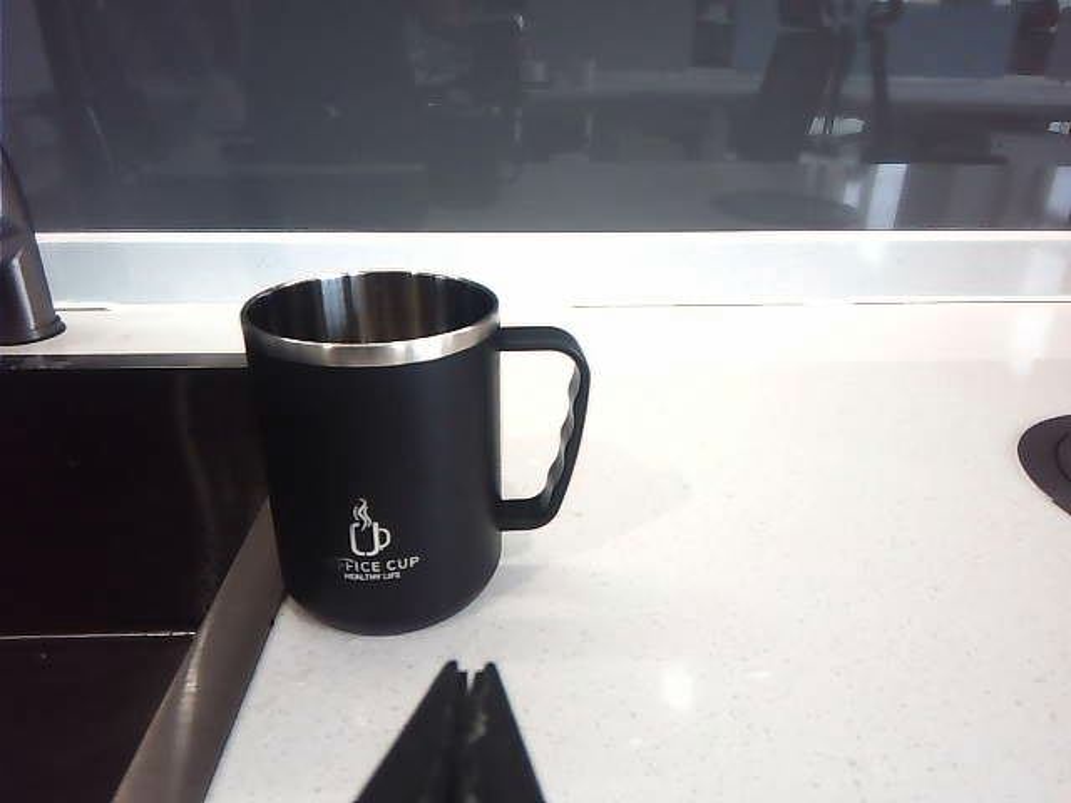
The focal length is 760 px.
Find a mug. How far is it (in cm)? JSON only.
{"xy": [374, 367], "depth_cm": 22.0}
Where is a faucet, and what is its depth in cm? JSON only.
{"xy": [27, 313], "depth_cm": 51.7}
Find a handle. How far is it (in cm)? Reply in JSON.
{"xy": [519, 514], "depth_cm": 28.5}
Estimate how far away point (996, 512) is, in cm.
34.4
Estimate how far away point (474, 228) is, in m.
0.605
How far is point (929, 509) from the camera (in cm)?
34.6
